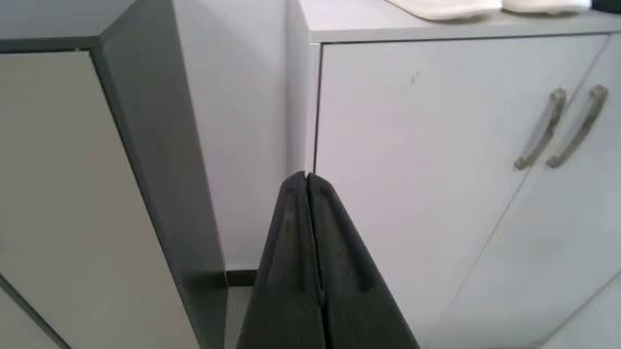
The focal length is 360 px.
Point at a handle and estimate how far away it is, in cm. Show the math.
Pixel: (599, 92)
Edge pixels: (554, 168), (604, 87)
Span in the image = √((604 - 554)² + (168 - 87)²) = 95 px
Physical span ≈ 6.8 cm
Depth = focal length × physical span / span in the image = 360 × 6.8 / 95 = 25.8 cm
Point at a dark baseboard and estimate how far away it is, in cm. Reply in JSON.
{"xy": [241, 278], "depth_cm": 72.2}
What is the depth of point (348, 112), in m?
0.250
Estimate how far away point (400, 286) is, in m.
0.409
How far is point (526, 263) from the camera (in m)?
0.384
